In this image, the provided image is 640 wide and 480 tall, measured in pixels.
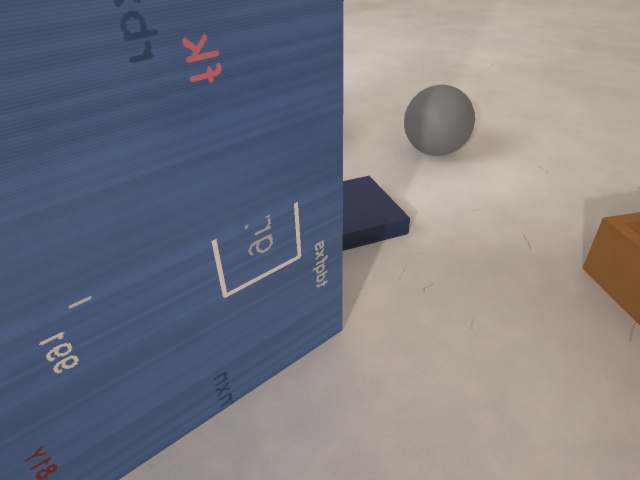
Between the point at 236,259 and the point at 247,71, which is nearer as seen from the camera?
the point at 247,71

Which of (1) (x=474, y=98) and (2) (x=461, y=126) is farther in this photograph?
(1) (x=474, y=98)

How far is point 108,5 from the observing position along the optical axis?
0.081 m

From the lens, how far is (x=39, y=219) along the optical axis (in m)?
0.089

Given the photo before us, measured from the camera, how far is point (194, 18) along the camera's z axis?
0.091 m

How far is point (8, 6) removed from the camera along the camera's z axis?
7.2cm

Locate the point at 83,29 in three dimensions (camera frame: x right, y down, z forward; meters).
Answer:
(-0.040, -0.036, 0.080)

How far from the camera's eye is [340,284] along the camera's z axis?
166 millimetres

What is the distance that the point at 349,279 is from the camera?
0.206 m

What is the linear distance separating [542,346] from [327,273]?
0.086m

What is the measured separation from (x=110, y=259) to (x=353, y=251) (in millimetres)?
134

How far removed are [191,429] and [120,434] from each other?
0.025m

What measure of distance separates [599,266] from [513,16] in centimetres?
52.6

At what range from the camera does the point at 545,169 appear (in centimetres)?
28.1

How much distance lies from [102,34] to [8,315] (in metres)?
0.058

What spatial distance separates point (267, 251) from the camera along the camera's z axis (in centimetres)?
13.4

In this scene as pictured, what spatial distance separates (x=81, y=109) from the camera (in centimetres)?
8.5

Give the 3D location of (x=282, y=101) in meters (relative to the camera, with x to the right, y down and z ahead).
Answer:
(-0.009, -0.034, 0.114)

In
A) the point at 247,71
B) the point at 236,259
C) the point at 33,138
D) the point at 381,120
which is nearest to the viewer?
the point at 33,138

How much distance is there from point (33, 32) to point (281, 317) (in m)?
0.103

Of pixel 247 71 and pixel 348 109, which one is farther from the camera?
pixel 348 109

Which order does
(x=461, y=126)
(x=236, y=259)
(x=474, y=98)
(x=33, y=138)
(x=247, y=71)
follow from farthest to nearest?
(x=474, y=98), (x=461, y=126), (x=236, y=259), (x=247, y=71), (x=33, y=138)

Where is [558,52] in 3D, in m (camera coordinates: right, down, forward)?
(0.242, -0.190, 0.473)
